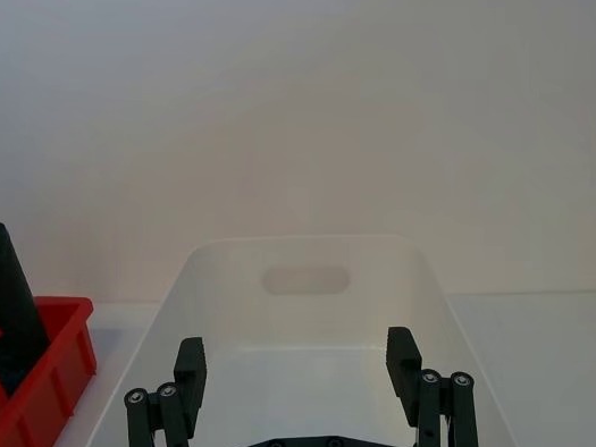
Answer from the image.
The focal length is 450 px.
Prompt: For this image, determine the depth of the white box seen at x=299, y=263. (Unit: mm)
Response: Roughly 407 mm

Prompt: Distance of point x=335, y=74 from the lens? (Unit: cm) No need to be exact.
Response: Roughly 41 cm

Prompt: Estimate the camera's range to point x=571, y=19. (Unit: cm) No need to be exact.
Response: Roughly 39 cm

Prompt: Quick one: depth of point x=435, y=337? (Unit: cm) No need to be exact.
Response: Roughly 32 cm

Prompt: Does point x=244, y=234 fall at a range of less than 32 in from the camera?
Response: Yes

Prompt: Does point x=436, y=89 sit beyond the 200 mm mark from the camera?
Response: Yes

